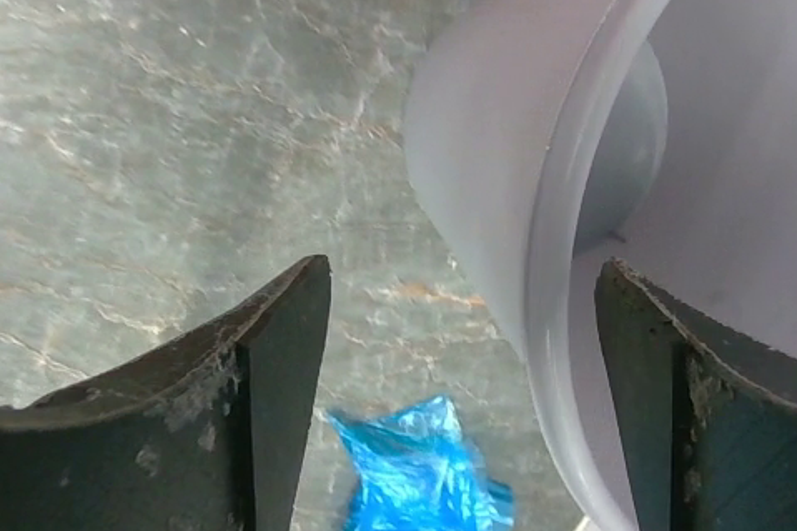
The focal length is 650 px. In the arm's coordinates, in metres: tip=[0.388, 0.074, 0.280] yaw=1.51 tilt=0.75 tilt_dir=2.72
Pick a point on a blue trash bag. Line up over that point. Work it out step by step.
Blue trash bag: pixel (430, 521)
Where the gripper would land: (323, 140)
Gap right in the picture ≈ 0.057 m
Gap up in the picture ≈ -0.266 m
Picture right, in the arm's axes = (cos(yaw), sin(yaw)) = (cos(1.51), sin(1.51)) = (0.061, 0.998)
Picture up, in the arm's axes = (-sin(yaw), cos(yaw)) = (-0.998, 0.061)
Move = gap right × picture right + gap up × picture up = 0.057 × (0.061, 0.998) + (-0.266) × (-0.998, 0.061) = (0.269, 0.041) m
Target = tip + move = (0.388, 0.074) + (0.269, 0.041) = (0.657, 0.115) m
Length of the move = √(0.269² + 0.041²) = 0.272 m
Already lined up (within 0.02 m)? 0.272 ≥ 0.02, so no
